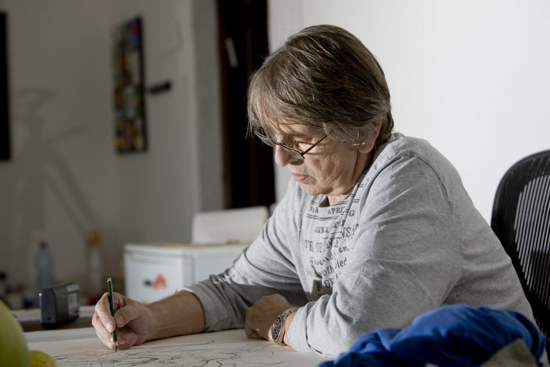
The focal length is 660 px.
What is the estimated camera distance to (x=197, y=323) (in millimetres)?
1366

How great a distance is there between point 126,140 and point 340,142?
383 cm

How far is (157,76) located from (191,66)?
0.44 metres

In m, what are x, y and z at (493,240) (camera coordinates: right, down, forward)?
(0.39, 0.10, 1.18)

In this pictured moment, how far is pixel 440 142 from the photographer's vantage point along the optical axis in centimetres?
204

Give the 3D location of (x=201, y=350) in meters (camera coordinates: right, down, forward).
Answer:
(-0.13, 0.29, 1.14)

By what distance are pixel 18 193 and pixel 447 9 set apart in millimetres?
3744

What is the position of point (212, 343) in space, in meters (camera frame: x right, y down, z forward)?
(-0.12, 0.30, 1.23)

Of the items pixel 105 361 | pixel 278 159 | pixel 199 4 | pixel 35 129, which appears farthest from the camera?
pixel 35 129

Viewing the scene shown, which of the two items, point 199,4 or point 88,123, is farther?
point 88,123

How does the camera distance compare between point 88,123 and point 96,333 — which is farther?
point 88,123

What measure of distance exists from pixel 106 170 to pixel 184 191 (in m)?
1.17

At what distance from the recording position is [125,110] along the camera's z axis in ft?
15.8

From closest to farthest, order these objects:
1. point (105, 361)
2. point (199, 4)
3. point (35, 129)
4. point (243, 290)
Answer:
1. point (105, 361)
2. point (243, 290)
3. point (199, 4)
4. point (35, 129)

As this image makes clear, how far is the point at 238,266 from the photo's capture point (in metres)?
1.52

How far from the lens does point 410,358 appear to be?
648 millimetres

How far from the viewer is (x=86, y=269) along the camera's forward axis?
5008 mm

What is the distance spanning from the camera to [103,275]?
495cm

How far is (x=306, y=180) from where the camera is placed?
4.23ft

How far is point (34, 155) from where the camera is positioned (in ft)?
16.0

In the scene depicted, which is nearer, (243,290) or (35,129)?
(243,290)

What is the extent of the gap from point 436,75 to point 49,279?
3.46 m

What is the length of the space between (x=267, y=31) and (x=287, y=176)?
1.48m
